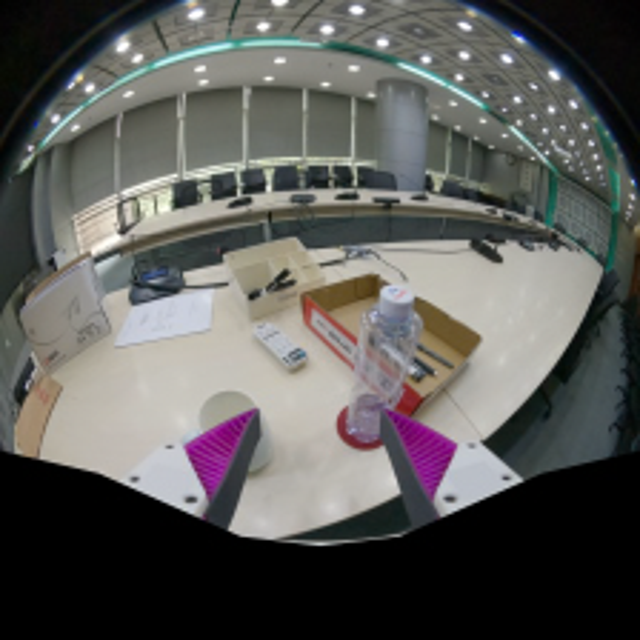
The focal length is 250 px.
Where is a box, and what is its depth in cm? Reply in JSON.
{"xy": [255, 267], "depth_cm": 62.6}
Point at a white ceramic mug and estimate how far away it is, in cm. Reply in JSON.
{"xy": [221, 407], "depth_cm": 27.5}
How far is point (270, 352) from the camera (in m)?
0.49
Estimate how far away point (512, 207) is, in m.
6.34
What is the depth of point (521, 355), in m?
0.48
